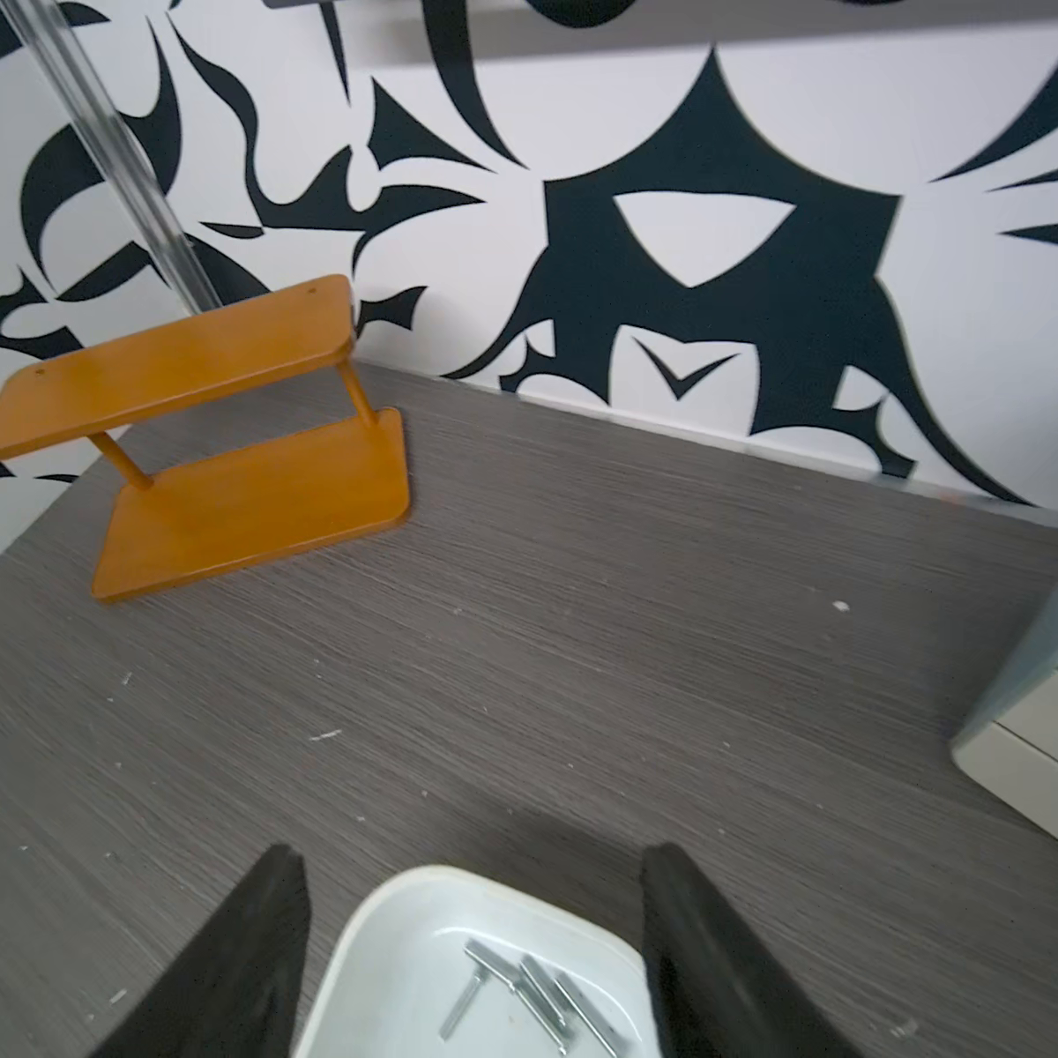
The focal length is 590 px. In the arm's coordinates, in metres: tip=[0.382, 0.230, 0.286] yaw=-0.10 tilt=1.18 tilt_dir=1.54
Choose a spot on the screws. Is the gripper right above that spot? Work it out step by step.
Screws: pixel (530, 993)
Going straight down, the gripper lands at: (581, 1012)
Gap right in the image ≈ -0.026 m
Gap up in the image ≈ 0.007 m
Image right, in the arm's axes = (cos(yaw), sin(yaw)) = (cos(-0.10), sin(-0.10)) = (0.995, -0.100)
Image up, in the arm's axes = (-sin(yaw), cos(yaw)) = (0.100, 0.995)
Move = gap right × image right + gap up × image up = -0.026 × (0.995, -0.100) + 0.007 × (0.100, 0.995) = (-0.025, 0.010) m
New position = tip + move = (0.382, 0.230) + (-0.025, 0.010) = (0.357, 0.240) m
Distance to move = √((-0.025)² + 0.010²) = 0.027 m
Lined up (within 0.02 m)? 0.027 ≥ 0.02, so no
